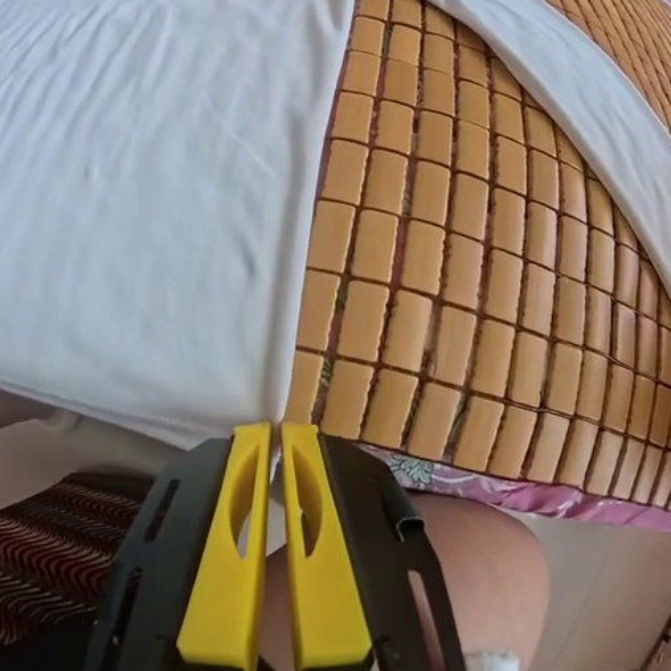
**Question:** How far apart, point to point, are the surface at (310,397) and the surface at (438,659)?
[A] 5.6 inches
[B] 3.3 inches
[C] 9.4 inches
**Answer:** A

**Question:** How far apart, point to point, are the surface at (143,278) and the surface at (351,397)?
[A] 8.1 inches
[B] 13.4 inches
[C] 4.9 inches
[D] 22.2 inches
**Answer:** C

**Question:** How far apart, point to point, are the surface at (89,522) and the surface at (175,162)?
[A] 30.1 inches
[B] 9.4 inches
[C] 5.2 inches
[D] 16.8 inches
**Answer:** D

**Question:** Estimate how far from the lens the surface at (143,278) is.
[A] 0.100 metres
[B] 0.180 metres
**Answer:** B

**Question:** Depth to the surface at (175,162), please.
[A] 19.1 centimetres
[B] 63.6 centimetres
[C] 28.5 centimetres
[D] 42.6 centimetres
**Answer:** A

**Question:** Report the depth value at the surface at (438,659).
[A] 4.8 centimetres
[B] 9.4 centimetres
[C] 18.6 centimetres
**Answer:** A

